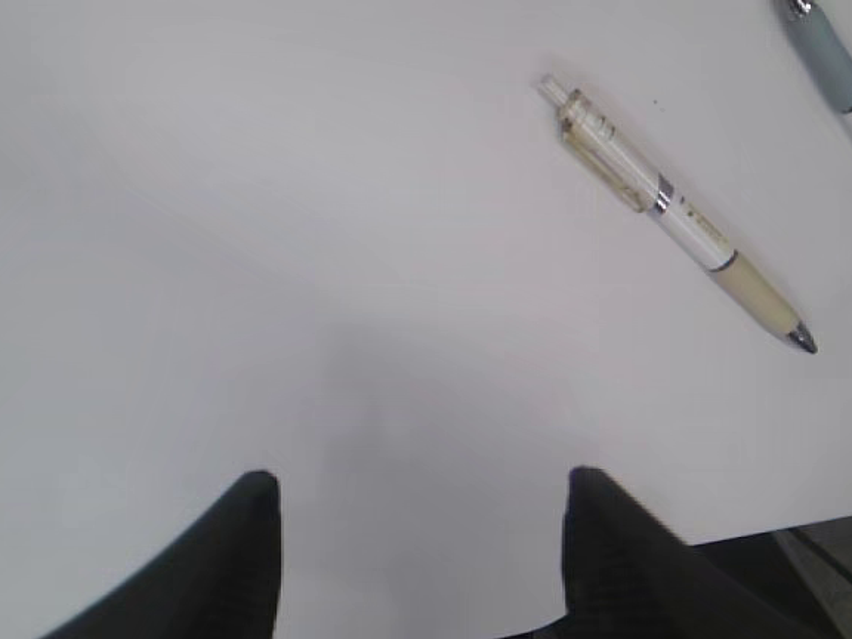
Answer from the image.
Query: With the camera's rightward direction counted as positive, is the sideways correction the gripper needs to line up with the beige-grip pen at (595,139) positive or negative?
[A] negative
[B] positive
Result: B
Query: Which direction in the camera image, left or right, would you advise sending the gripper so it ends up nearer the beige-grip pen at (595,139)?
[A] left
[B] right
Result: B
